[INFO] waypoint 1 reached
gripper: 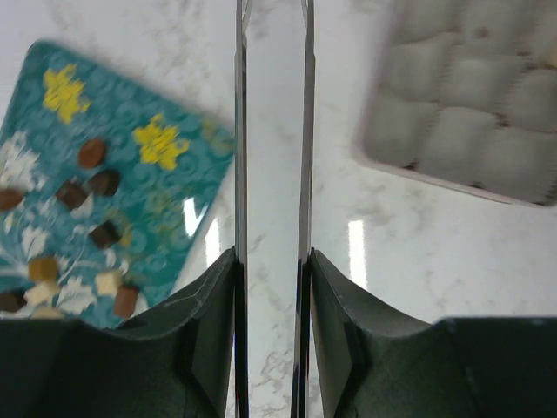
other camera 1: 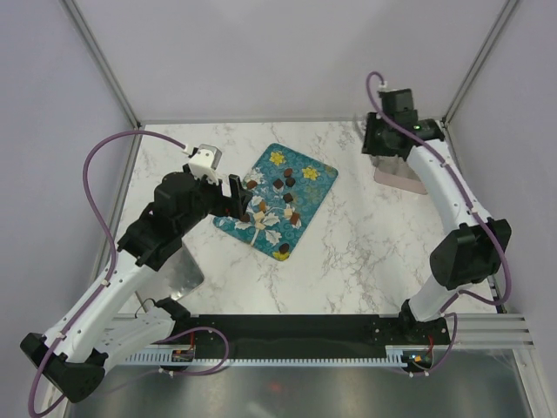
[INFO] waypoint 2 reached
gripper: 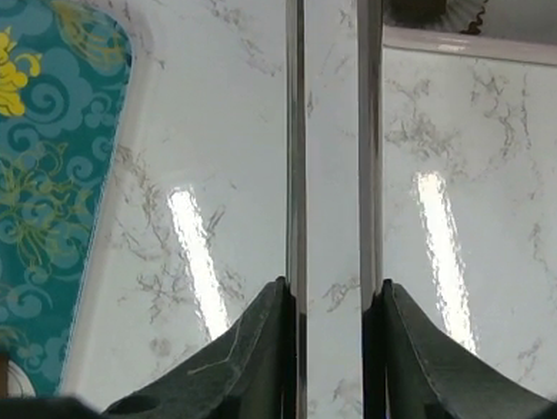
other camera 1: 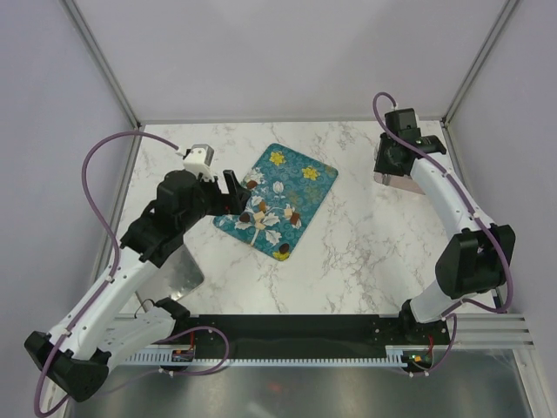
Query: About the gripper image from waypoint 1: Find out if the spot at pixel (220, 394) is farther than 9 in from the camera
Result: no
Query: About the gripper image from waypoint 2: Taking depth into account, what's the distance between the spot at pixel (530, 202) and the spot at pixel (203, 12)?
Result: About 8.2 in.
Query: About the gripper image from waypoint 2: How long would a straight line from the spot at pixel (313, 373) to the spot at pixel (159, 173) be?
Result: I get 5.9 in.
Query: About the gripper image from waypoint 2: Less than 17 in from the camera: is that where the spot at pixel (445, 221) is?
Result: yes
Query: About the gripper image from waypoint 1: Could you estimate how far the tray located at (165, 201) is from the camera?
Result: Around 15.2 in.
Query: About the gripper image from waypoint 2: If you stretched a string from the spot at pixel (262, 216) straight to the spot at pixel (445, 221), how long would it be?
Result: I get 4.1 in.
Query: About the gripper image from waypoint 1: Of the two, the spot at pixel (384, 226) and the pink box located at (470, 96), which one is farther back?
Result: It would be the spot at pixel (384, 226).
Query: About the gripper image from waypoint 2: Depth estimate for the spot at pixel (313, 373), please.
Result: That's 13.4 in.
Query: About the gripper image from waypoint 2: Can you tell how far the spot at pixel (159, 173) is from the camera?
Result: Approximately 13.1 in.
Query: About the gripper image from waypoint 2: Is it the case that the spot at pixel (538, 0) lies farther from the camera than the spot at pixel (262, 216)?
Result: no
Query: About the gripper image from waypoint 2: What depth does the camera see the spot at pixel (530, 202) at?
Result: Roughly 11.8 in from the viewpoint.
